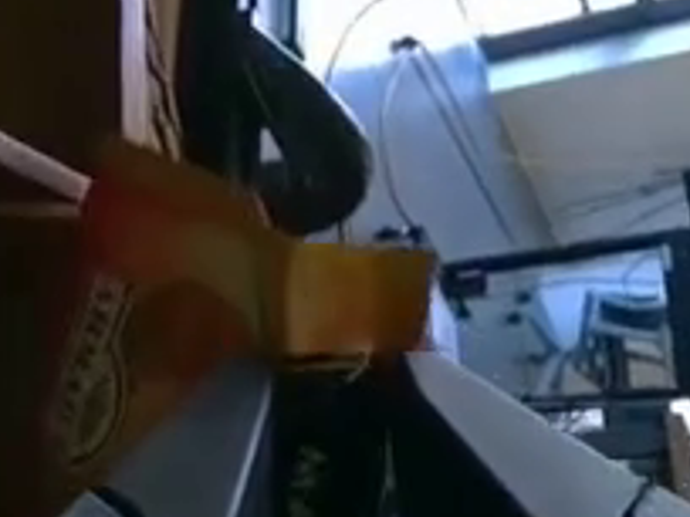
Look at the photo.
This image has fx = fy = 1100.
What distance is the orange-printed flat sachet located at (231, 285) from the camera at? Answer in m. Digits only. Answer: 0.11
Can you tell me which is farther away, the spot at pixel (400, 370) or the spot at pixel (481, 505)? Answer: spot at pixel (400, 370)
Distance from camera to the spot at pixel (394, 133): does it exceed 9 metres? Write 1 for yes and 0 for no. Answer: 0
Measure the straight-line distance from the spot at pixel (532, 86) to the spot at pixel (410, 146). Answer in m. Digits only. Answer: 1.34
